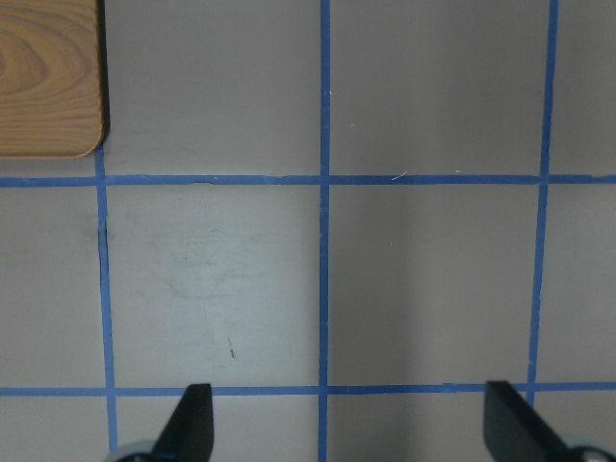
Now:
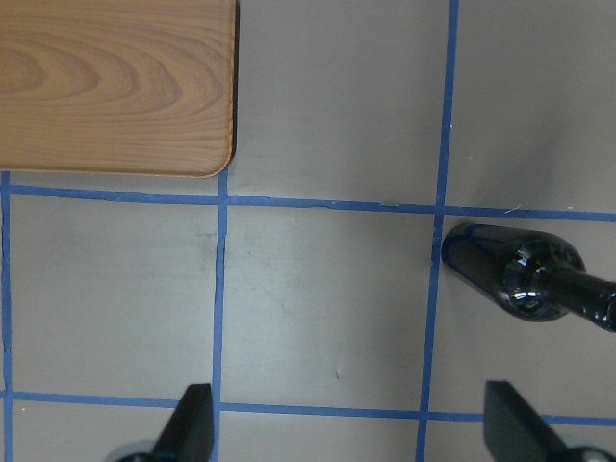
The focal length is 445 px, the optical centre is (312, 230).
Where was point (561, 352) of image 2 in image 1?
[458, 319]
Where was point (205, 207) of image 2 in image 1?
[82, 188]
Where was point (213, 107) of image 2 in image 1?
[82, 84]
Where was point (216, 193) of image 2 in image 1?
[92, 174]
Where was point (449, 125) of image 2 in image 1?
[329, 92]
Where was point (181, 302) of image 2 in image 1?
[66, 288]
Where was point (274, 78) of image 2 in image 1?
[144, 51]
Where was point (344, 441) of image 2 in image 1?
[244, 420]
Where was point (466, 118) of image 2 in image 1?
[345, 84]
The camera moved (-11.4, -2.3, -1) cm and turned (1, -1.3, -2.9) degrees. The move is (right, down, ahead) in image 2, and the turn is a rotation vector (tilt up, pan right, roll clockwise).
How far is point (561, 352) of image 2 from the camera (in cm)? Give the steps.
Same point in image 1: (458, 319)
Lens distortion: small
Without the rotation = (458, 319) rotated by (-1, 1.3, 2.9) degrees = (465, 335)
Shift in x = 465 - 561 = -96 px
Pixels from centre = 465 - 312 = 153 px
Depth = (focal length · move right - pixels from centre · move ahead) / shift = (445 · (-11.4) - 153 · (-1)) / (-96) = (-5073 - (-153)) / (-96) = -4920 / (-96) = 51.2 cm
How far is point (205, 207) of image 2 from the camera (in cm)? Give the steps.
Same point in image 1: (82, 188)
Lens distortion: small
Without the rotation = (82, 188) rotated by (-1, 1.3, 2.9) degrees = (97, 185)
Shift in x = 97 - 205 = -108 px
Pixels from centre = 97 - 312 = -215 px
Depth = (focal length · move right - pixels from centre · move ahead) / shift = (445 · (-11.4) - (-215) · (-1)) / (-108) = (-5073 - 215) / (-108) = -5288 / (-108) = 49.0 cm
